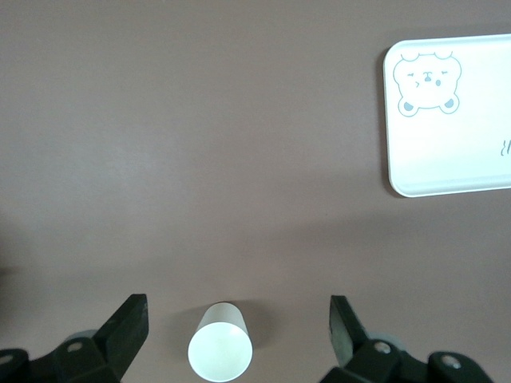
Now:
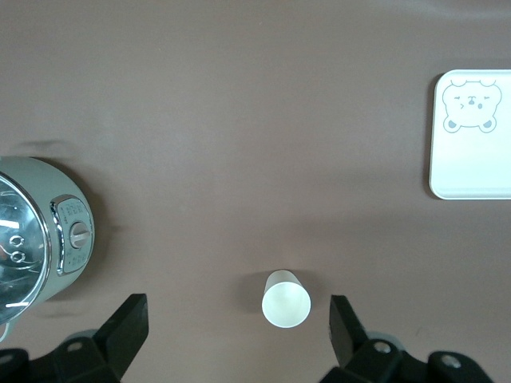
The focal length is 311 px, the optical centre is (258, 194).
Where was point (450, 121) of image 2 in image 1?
[406, 103]
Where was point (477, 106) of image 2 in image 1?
[434, 83]
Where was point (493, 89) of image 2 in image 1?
[451, 62]
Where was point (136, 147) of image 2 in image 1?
[19, 165]
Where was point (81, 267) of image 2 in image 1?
out of view
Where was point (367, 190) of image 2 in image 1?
[316, 194]
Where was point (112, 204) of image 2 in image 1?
out of view
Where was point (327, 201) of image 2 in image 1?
[269, 212]
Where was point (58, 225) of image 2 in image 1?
out of view
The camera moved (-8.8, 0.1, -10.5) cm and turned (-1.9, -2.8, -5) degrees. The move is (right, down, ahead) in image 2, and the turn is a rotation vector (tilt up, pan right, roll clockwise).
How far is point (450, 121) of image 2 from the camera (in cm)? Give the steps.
Match in image 1: (406, 103)
Lens distortion: small
Without the rotation = (406, 103) rotated by (1.9, 2.8, 5) degrees = (435, 104)
Disparity in y = 104 − 121 = -17 px
Pixels from centre = 104 − 194 = -90 px
Depth = (focal length × move down − pixels from centre × move ahead) / disparity = (311 × 0.1 − (-90) × (-10.5)) / (-17) = (31.1 − 945) / (-17) = -913.9 / (-17) = 53.8 cm
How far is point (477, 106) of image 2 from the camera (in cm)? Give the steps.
Match in image 1: (434, 83)
Lens distortion: small
Without the rotation = (434, 83) rotated by (1.9, 2.8, 5) degrees = (467, 85)
Disparity in y = 85 − 106 = -21 px
Pixels from centre = 85 − 194 = -109 px
Depth = (focal length × move down − pixels from centre × move ahead) / disparity = (311 × 0.1 − (-109) × (-10.5)) / (-21) = (31.1 − 1144.5) / (-21) = -1113.4 / (-21) = 53.0 cm
